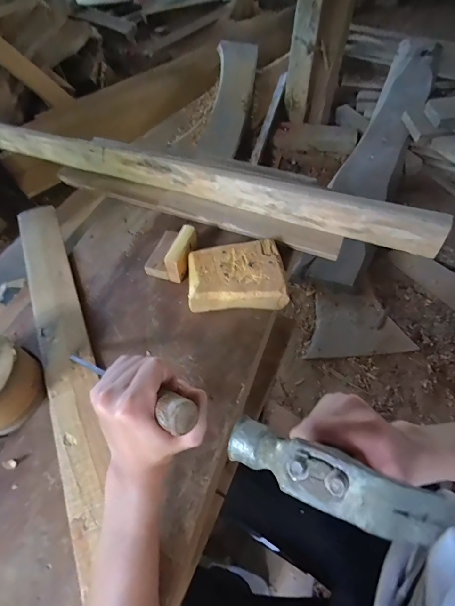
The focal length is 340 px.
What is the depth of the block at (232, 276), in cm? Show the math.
Edge pixels: (188, 276), (285, 276)
Real size ≈ 13.7 cm
Size in pixels = 285 - 188 = 97 px
Depth = focal length × real size / size in pixels = 340 × 13.7 / 97 = 48.0 cm
